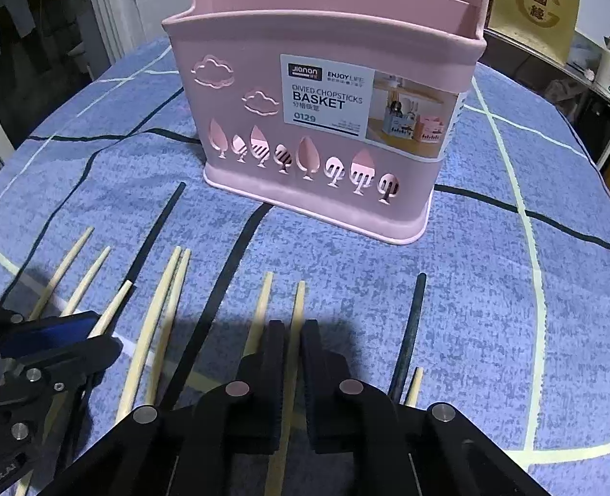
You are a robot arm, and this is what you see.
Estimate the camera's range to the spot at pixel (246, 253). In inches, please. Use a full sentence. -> The z-distance from the camera to the spot at pixel (246, 253) is 6.0 in.
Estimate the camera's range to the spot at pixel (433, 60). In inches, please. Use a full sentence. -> The z-distance from the camera to the spot at pixel (433, 60) is 3.1 in.
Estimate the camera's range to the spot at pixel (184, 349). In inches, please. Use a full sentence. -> The z-distance from the camera to the spot at pixel (184, 349) is 4.8 in.
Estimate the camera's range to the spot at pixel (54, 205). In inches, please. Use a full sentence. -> The z-distance from the camera to the spot at pixel (54, 205) is 7.0 in.
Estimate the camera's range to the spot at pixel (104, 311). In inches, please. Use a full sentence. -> The z-distance from the camera to the spot at pixel (104, 311) is 5.2 in.
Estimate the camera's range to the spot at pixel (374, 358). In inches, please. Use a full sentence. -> The z-distance from the camera to the spot at pixel (374, 358) is 4.7 in.
